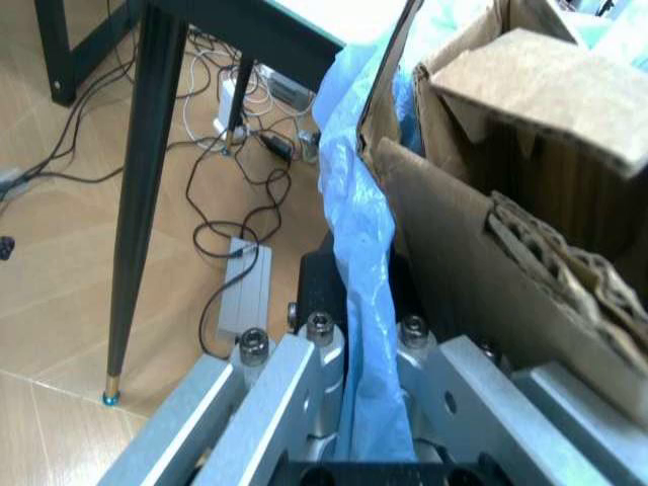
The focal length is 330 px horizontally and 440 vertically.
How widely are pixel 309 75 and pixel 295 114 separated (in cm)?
132.3

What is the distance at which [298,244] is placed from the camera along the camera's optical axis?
1180 mm

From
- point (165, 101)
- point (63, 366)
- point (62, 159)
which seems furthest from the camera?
point (62, 159)

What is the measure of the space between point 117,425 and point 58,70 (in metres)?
0.842

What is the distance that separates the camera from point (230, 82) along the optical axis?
120.4 centimetres

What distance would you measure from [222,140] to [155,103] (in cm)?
95.1

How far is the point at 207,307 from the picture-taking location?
0.912 meters

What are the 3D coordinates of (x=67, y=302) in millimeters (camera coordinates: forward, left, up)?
(798, 620, -97)

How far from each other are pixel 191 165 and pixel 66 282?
483 mm

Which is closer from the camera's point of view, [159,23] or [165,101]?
[159,23]

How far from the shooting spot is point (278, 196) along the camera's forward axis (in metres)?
1.258

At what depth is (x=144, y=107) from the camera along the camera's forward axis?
37.2 centimetres

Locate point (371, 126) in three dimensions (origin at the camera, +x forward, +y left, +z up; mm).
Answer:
(117, -18, 33)

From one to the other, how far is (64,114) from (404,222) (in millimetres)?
1319

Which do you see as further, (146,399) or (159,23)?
(146,399)

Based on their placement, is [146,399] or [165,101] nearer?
[165,101]

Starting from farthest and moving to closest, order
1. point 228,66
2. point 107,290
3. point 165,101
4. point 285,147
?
point 228,66 > point 285,147 > point 107,290 > point 165,101

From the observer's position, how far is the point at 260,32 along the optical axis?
261mm

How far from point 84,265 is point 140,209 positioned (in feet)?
1.815

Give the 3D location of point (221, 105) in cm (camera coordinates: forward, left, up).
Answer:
(124.9, 37.9, 41.1)

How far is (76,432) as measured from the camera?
68.6 cm

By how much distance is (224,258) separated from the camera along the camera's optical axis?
102.8cm

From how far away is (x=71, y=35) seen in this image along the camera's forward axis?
1.224m
